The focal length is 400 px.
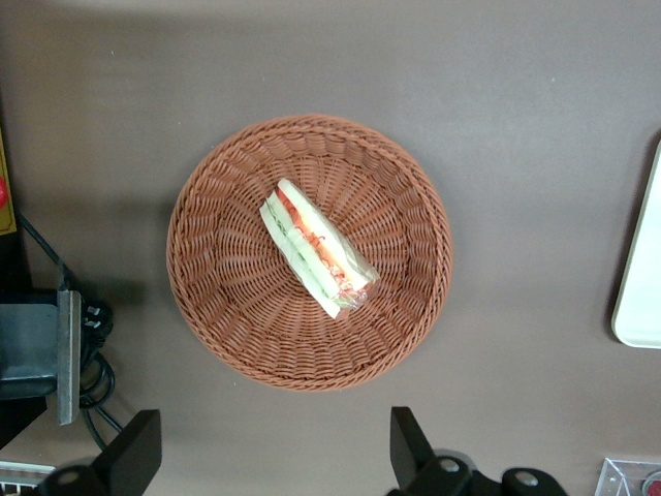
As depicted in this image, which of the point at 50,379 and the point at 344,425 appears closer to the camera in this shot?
the point at 50,379

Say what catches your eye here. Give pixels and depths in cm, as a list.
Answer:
- basket (207,300): 44.4 cm

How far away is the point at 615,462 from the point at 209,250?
59.3 cm

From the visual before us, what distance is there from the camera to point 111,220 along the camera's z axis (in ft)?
1.49

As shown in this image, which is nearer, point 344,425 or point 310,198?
point 310,198

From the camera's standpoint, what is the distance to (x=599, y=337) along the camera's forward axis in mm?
491

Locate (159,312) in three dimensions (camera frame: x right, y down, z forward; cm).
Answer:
(-21.0, 7.2, 48.2)

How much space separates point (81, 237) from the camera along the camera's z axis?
46.0cm

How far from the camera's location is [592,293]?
477 millimetres

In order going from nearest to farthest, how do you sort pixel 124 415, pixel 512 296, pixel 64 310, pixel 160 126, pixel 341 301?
pixel 341 301 < pixel 64 310 < pixel 160 126 < pixel 512 296 < pixel 124 415

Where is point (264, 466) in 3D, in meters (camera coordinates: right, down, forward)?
(-0.092, 0.286, 0.535)

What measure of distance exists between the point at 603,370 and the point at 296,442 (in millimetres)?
403

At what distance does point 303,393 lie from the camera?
0.51 m

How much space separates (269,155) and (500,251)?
0.931ft

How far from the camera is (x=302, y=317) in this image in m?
0.47

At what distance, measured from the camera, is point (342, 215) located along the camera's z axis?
436 mm

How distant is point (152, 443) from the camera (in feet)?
0.44

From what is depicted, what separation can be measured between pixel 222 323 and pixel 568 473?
501mm
